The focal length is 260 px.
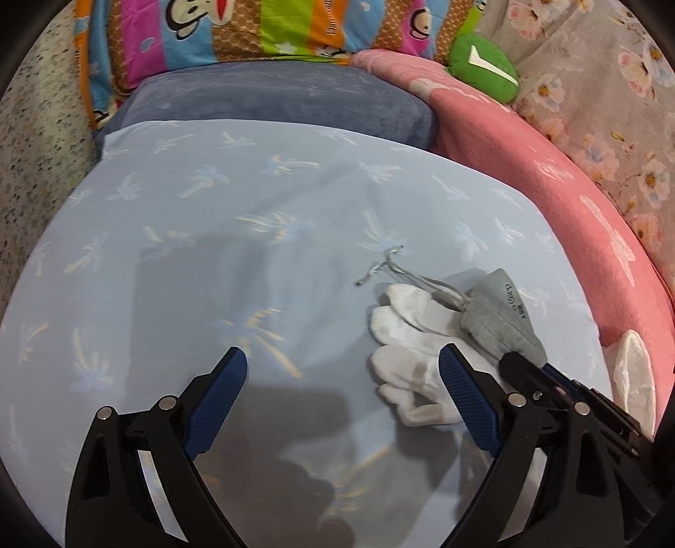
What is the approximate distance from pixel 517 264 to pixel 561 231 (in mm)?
256

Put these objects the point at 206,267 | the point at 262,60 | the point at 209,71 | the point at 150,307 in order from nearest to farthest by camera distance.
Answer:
the point at 150,307 → the point at 206,267 → the point at 209,71 → the point at 262,60

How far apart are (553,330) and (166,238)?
34.6 centimetres

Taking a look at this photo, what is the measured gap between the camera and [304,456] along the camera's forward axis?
0.343 ft

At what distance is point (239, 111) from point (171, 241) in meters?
0.303

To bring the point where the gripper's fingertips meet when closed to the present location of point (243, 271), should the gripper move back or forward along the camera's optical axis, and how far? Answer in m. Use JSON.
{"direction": "forward", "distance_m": 0.025}

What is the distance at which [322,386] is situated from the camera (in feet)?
0.420

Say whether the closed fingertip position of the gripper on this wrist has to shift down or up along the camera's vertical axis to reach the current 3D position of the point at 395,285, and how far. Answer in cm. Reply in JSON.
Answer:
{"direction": "up", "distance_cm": 2.9}

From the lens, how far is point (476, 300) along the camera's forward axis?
147 millimetres

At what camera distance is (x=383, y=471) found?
0.106 m

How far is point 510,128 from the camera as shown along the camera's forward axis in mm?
462

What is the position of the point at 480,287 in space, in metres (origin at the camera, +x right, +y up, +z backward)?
(0.091, -0.008, -0.156)

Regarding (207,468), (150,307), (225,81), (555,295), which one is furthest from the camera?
(225,81)

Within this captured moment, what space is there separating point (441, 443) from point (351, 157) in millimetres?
267

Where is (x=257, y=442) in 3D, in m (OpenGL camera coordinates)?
(-0.042, -0.082, -0.104)

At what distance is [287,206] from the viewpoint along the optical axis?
0.644 feet

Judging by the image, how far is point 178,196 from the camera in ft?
0.599

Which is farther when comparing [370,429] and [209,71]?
[209,71]

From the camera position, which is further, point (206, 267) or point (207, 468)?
point (206, 267)

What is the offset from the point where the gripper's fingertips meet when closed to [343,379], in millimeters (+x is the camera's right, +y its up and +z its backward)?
(0, -21, -2)

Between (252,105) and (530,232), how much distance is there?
0.464 meters

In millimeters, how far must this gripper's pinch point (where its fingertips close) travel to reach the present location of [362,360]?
19

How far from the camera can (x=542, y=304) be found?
203 mm

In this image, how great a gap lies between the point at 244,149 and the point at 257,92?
8.86 inches

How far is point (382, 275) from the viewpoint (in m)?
0.178

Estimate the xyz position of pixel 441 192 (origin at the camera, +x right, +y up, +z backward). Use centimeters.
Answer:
(10.8, 9.2, -26.1)

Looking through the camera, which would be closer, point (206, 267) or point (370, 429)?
point (370, 429)
